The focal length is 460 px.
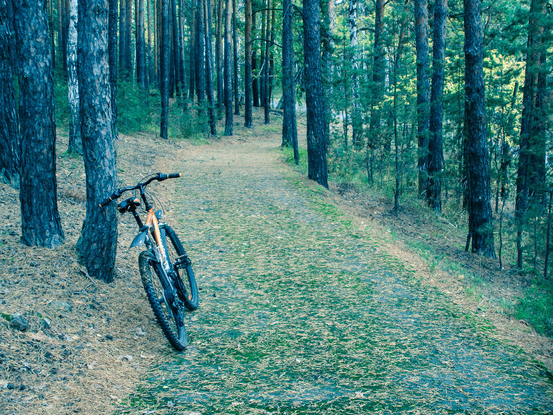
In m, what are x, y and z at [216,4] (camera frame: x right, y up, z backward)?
(-5.05, 17.19, -39.13)

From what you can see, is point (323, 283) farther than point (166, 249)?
Yes

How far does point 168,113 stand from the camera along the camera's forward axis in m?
23.8

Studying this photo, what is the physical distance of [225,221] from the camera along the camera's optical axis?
964cm

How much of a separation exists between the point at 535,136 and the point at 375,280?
7892 millimetres

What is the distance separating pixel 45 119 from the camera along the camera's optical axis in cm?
584

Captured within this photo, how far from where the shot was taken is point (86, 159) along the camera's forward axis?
5.79m

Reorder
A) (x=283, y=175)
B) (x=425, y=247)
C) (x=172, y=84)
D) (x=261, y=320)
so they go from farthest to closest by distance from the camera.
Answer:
(x=172, y=84) → (x=283, y=175) → (x=425, y=247) → (x=261, y=320)

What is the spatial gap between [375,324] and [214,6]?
36.9 metres

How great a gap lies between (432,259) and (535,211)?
3642 millimetres

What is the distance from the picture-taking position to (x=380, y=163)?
16392 millimetres

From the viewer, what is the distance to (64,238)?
6.28m

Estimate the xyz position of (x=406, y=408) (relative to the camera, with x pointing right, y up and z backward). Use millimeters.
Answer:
(1100, -1693, -3842)

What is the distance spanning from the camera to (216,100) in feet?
136

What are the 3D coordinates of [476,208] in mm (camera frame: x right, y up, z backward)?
(5050, -32, -11461)

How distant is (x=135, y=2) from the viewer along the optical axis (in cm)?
3480

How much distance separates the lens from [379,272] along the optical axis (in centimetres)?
716

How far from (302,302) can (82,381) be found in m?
2.85

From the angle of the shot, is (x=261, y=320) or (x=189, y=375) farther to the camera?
(x=261, y=320)

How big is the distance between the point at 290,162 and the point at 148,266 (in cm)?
1318

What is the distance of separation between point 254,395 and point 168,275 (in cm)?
173

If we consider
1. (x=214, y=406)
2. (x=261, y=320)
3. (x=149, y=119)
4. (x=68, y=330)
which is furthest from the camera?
(x=149, y=119)

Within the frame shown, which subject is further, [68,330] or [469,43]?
[469,43]
